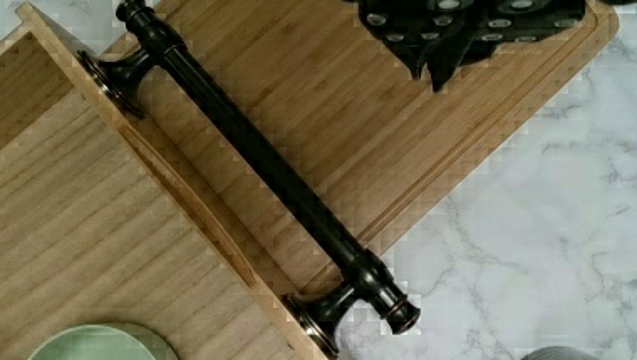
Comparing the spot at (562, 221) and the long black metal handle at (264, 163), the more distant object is the spot at (562, 221).
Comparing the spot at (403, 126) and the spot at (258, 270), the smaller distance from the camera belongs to the spot at (258, 270).
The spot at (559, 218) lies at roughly 427 mm from the camera.
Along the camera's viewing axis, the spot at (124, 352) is 411 mm out.
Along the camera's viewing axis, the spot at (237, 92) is 447 mm out.
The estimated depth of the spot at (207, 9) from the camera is 460 mm.
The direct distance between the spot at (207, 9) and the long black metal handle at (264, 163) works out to 182 mm.
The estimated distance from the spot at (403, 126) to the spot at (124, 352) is 287 mm.
